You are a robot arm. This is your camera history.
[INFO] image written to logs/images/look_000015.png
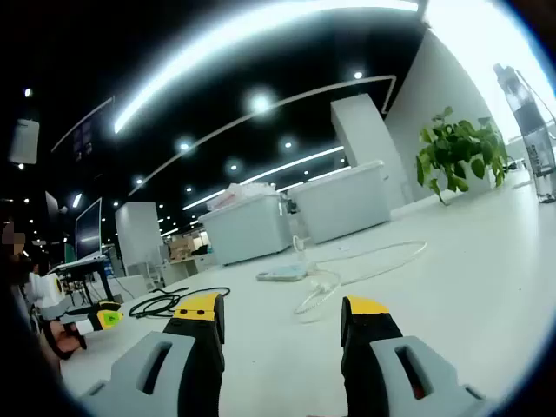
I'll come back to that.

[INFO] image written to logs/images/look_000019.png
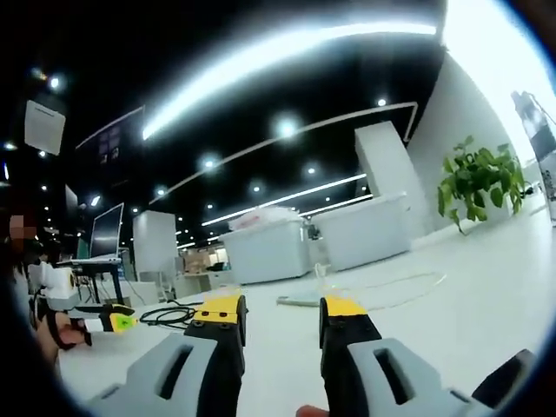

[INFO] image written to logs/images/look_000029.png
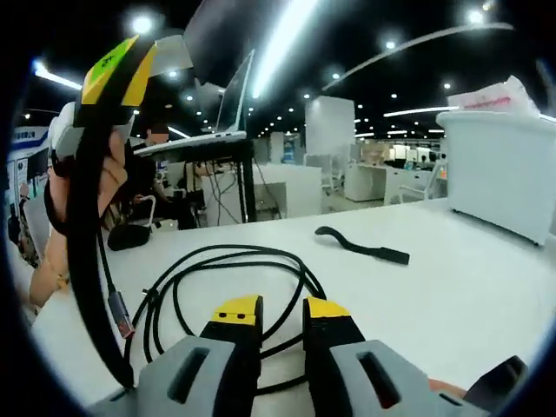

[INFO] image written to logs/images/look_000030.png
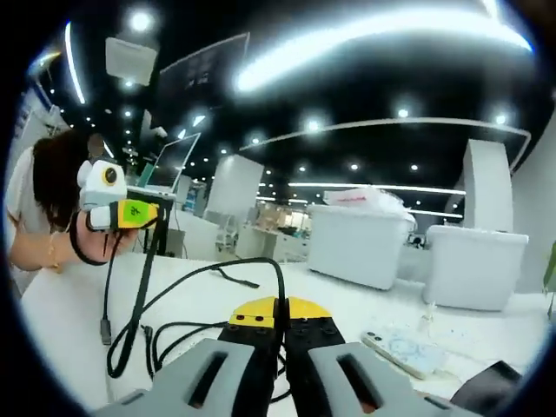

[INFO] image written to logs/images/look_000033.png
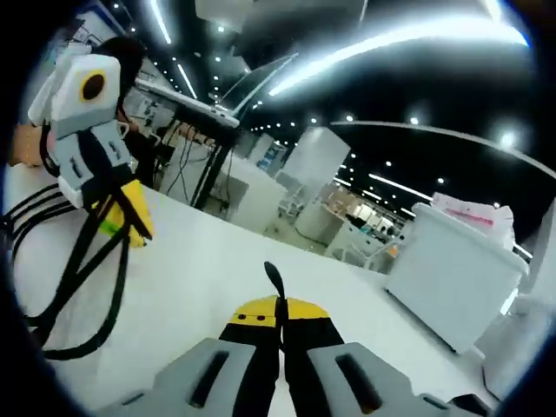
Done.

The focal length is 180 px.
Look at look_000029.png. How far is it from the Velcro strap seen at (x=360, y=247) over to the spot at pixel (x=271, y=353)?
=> The distance is about 7 in.
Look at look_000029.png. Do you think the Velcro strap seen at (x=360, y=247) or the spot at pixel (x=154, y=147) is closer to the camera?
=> The Velcro strap seen at (x=360, y=247), by the look of it.
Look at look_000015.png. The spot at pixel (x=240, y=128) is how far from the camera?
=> Close to 131 in.
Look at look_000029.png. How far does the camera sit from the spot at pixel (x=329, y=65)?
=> The spot at pixel (x=329, y=65) sits about 111 in away.
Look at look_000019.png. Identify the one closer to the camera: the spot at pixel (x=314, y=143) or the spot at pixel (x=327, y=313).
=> the spot at pixel (x=327, y=313)
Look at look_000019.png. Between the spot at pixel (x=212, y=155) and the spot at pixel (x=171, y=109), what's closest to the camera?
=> The spot at pixel (x=171, y=109) is nearer the lens.
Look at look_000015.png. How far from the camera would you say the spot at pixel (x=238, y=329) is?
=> Approximately 8 in.
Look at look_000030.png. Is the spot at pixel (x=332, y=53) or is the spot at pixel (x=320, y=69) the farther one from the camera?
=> It's the spot at pixel (x=320, y=69).
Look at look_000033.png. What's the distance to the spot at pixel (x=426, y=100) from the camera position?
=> Approximately 70 in.
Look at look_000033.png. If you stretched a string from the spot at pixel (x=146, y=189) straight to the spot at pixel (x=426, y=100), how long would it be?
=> Around 124 in, point to point.
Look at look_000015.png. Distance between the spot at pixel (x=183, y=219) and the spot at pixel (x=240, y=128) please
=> I'd say 141 in.
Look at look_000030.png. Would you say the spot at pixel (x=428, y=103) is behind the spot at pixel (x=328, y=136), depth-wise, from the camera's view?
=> No.
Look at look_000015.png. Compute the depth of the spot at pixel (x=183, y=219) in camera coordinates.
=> It's roughly 204 in from the lens.
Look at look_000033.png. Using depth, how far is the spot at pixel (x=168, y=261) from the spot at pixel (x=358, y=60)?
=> approx 121 in
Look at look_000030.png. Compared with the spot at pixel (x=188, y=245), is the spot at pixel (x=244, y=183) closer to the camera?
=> No.
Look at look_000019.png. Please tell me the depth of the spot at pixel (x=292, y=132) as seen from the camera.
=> Approximately 111 in.
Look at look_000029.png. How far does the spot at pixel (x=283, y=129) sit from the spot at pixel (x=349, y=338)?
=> Looks like 213 in.
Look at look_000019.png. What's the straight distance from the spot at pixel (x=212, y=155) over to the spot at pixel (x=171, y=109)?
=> Approximately 63 in.
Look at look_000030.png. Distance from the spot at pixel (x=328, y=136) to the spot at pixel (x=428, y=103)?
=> It's about 87 in.
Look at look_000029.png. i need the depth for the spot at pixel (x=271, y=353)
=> 4 in, roughly.
